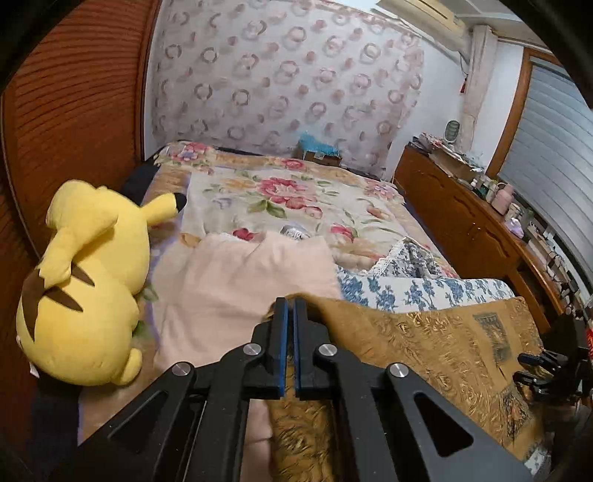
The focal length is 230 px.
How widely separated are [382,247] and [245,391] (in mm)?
826

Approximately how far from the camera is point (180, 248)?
0.559 meters

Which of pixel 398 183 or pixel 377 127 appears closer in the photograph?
pixel 377 127

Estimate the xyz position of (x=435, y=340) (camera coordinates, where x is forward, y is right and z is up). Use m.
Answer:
(0.200, 0.158, -0.097)

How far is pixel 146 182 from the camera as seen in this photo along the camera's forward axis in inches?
28.32

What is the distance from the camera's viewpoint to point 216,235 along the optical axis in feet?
0.829

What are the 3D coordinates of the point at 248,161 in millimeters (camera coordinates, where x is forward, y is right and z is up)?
(1120, -217, 464)

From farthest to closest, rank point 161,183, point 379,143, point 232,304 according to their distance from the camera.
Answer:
point 379,143, point 161,183, point 232,304

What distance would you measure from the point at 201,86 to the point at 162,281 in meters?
1.648

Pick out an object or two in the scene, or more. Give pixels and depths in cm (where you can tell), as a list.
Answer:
- yellow plush toy (85, 281)
- pink garment (237, 281): 19.9 cm
- bed (237, 178): 96.0 cm

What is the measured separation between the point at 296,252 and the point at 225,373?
0.176 m

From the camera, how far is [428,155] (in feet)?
5.379

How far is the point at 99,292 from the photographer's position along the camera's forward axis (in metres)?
0.268

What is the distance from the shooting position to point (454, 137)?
158.3 cm

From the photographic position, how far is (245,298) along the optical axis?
7.41 inches

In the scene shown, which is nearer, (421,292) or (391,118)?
(421,292)

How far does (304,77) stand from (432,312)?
1.846m

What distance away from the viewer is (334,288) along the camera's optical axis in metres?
0.217
